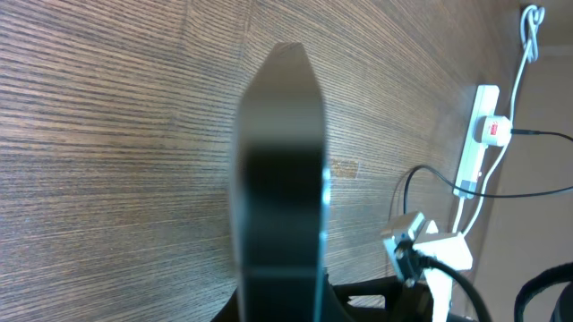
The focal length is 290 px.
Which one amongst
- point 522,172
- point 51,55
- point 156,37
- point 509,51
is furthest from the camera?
point 522,172

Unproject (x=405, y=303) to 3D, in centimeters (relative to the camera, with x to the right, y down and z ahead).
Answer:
(8.4, 10.1, 20.6)

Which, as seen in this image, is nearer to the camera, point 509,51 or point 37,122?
point 37,122

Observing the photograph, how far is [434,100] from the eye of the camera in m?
0.39

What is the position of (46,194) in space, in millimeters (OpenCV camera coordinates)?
(-103, 14, 122)

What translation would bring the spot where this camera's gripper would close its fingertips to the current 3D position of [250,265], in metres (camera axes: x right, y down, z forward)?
(-0.006, -0.014, -0.040)

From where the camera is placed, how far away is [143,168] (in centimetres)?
14.8

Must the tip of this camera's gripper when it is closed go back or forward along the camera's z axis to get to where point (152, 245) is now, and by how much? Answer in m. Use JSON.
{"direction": "forward", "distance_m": 0.063}

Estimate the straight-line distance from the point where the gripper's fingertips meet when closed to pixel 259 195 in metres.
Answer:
0.05

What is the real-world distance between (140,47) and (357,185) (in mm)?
224

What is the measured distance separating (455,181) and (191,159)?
50.2cm

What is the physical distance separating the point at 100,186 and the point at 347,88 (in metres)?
0.20

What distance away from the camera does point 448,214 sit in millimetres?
527

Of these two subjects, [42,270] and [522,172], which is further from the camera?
[522,172]

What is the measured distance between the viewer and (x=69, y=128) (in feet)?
0.41

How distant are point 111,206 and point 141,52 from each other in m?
0.08

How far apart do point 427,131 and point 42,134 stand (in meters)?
0.40

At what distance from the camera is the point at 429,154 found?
40.9 centimetres

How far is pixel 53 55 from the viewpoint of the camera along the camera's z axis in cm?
11.6

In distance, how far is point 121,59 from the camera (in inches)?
5.23

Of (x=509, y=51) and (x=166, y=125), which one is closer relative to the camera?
(x=166, y=125)

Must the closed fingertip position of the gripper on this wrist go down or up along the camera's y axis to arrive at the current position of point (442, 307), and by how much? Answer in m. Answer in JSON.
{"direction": "down", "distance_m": 0.072}

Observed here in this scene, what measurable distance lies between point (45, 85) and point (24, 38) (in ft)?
0.06

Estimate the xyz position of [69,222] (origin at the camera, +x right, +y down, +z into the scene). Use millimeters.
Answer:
(-99, 27, 130)

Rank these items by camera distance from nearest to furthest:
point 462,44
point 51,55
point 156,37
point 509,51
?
point 51,55
point 156,37
point 462,44
point 509,51

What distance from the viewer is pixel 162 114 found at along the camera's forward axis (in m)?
0.15

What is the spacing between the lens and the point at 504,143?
48.3 cm
